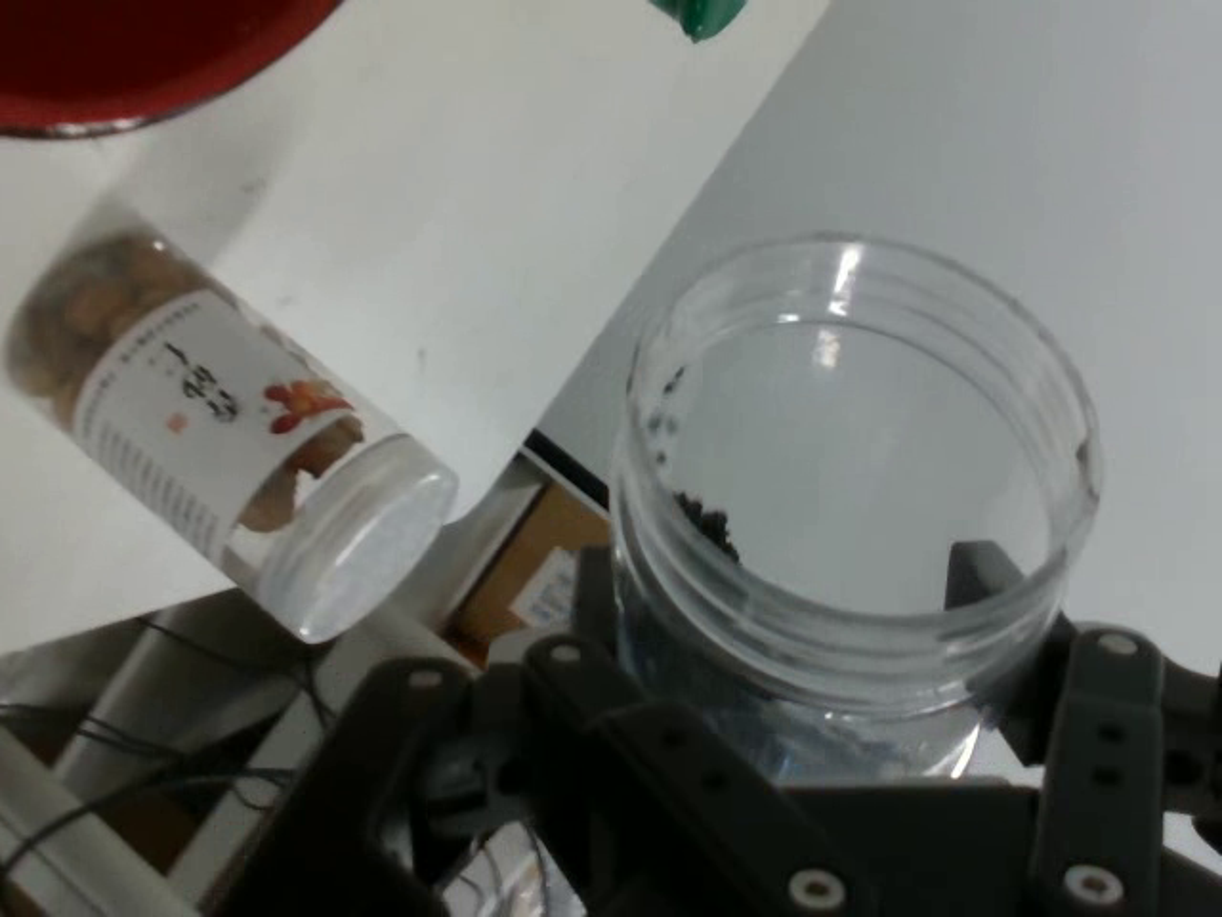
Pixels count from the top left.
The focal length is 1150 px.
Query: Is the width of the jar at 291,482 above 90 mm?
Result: No
